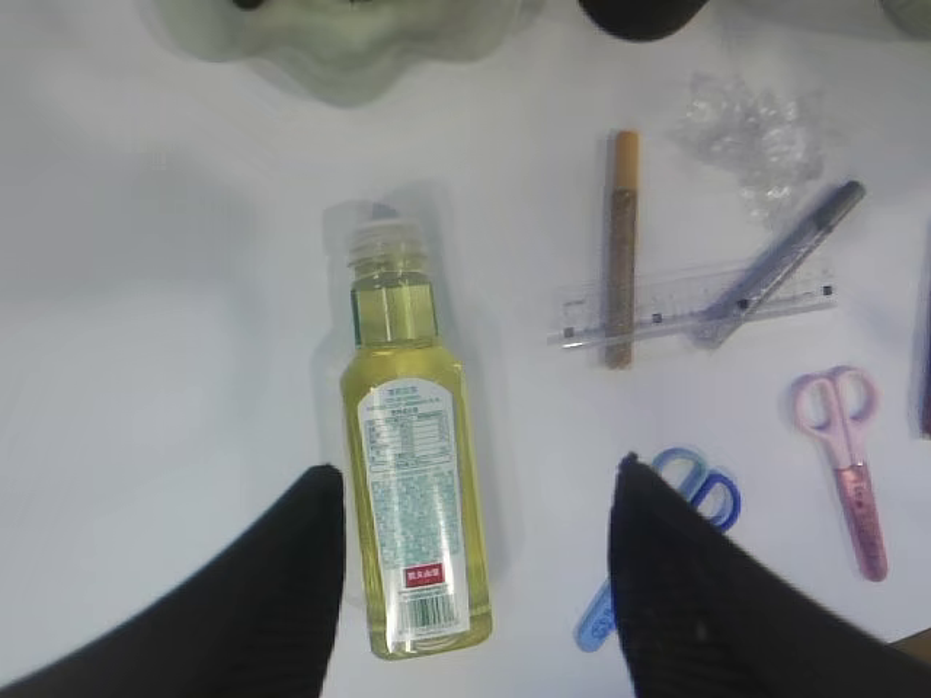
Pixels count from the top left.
How long is it, the bottle?
A. 10 centimeters B. 20 centimeters

B

To pick up the bottle, how wide is it across?
A. 8 centimeters B. 12 centimeters C. 6 centimeters

C

